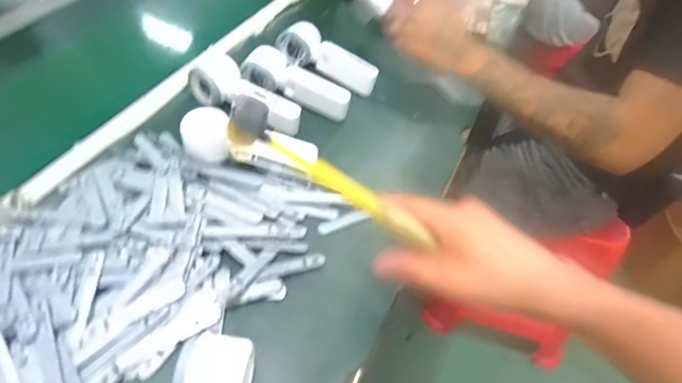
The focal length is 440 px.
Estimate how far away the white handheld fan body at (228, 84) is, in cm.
61.1
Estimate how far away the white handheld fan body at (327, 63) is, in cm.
68.0
